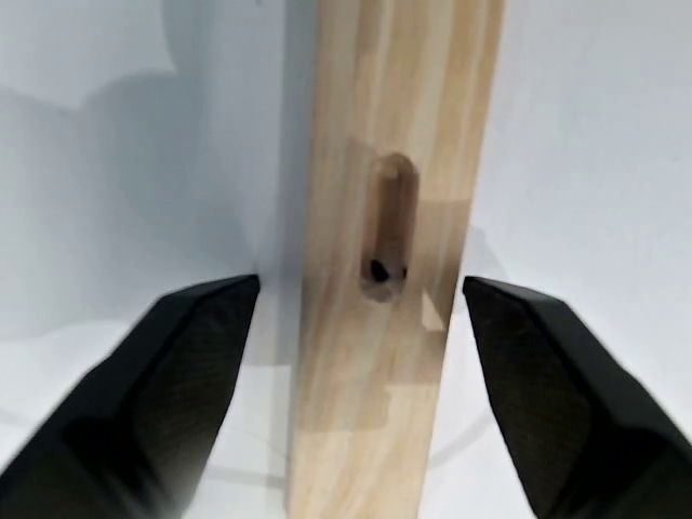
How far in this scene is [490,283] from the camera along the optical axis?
3.38 inches

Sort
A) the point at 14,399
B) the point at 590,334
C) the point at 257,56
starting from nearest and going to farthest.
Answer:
1. the point at 590,334
2. the point at 257,56
3. the point at 14,399

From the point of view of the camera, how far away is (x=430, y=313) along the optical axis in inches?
3.52

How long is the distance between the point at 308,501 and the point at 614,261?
0.123m

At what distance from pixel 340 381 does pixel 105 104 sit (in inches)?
3.85

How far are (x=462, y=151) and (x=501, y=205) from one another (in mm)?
28

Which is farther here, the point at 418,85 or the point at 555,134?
the point at 555,134

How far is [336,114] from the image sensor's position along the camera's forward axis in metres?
0.076

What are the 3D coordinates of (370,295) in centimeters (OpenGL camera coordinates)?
(0.5, -0.6, -8.8)

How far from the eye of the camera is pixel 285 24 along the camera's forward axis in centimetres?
8.4

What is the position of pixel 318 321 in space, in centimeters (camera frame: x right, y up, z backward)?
(-0.9, -1.3, -8.7)

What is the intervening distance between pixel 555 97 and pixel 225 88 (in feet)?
0.301

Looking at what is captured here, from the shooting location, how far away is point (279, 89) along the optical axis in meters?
0.088

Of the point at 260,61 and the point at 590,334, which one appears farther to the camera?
the point at 260,61

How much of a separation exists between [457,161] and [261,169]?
5.3 centimetres

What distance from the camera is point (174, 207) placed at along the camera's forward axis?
0.309 feet

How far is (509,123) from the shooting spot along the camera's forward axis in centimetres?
9.5

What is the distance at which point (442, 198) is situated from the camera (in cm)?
8.2

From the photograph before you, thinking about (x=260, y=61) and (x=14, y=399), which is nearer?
(x=260, y=61)

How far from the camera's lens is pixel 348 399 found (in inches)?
3.70

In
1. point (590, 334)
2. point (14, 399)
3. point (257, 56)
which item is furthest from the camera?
point (14, 399)

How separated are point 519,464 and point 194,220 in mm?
104

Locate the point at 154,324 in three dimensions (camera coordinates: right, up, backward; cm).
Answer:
(-3.8, -1.0, -6.3)
